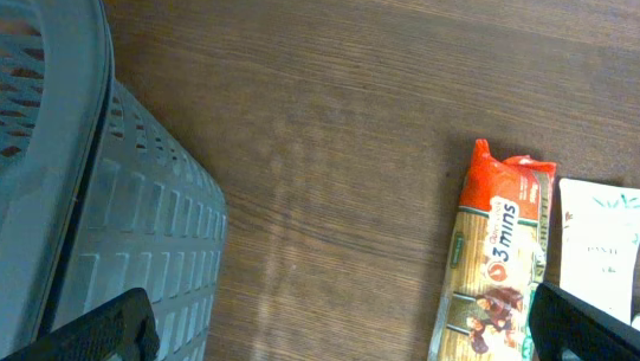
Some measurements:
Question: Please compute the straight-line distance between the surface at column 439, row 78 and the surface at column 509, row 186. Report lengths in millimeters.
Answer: About 141 millimeters

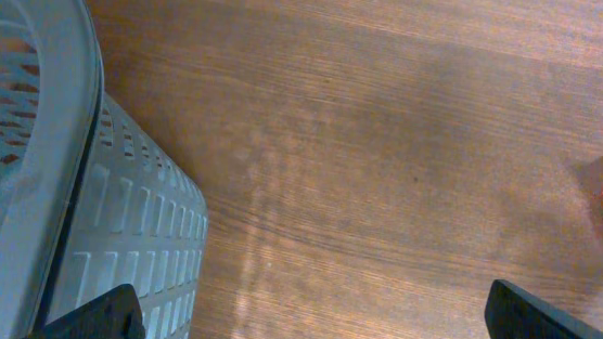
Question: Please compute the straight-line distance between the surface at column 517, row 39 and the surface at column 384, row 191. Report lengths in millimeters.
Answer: About 250 millimeters

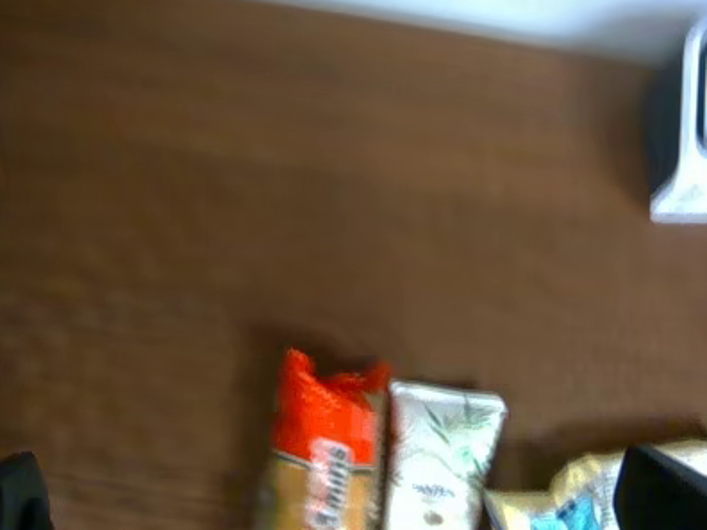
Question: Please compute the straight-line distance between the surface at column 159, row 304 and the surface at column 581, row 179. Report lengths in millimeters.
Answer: About 340 millimeters

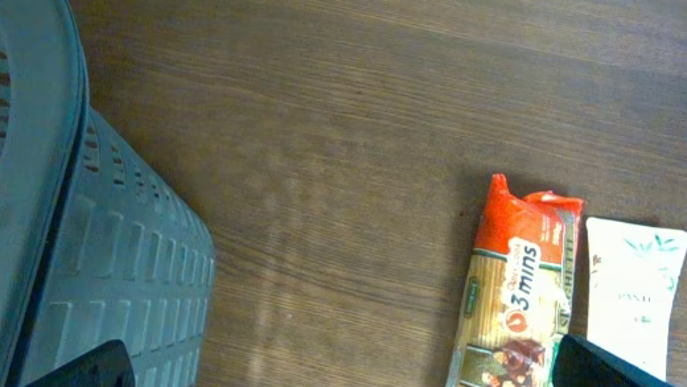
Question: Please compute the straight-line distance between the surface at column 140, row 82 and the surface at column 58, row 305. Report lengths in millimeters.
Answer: About 347 millimeters

